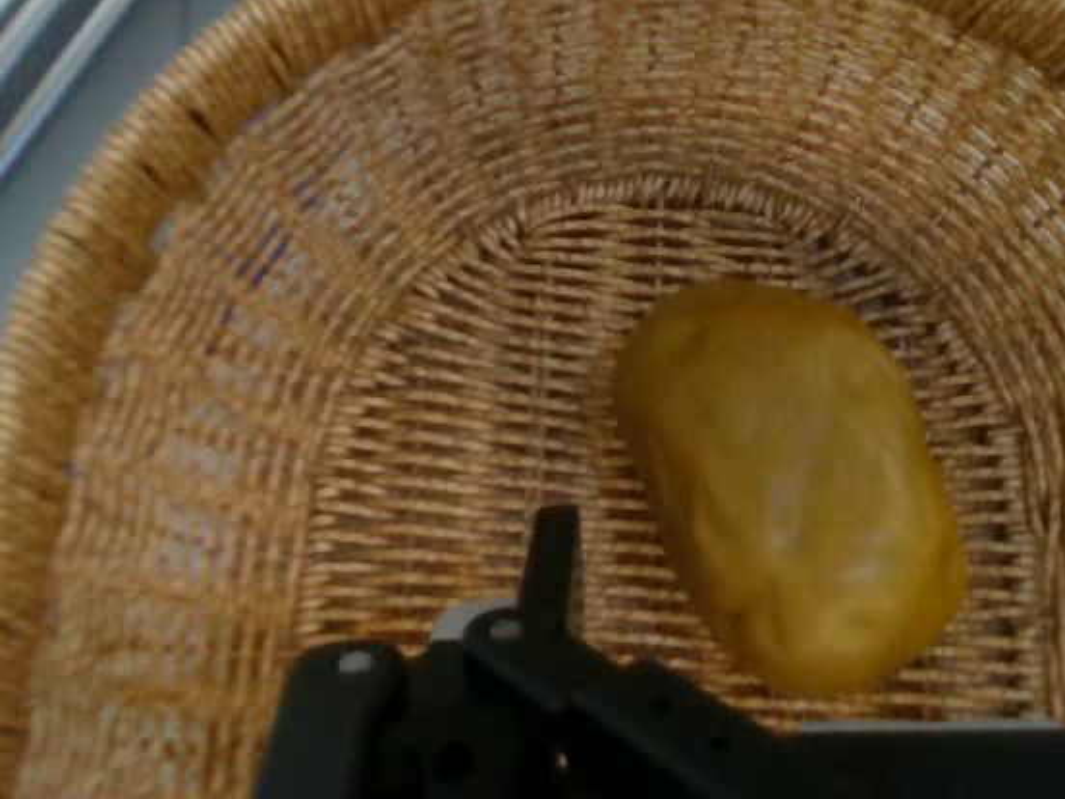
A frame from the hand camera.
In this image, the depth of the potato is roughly 0.229 m.
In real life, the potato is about 0.092 m long.
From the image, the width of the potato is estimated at 0.058 m.
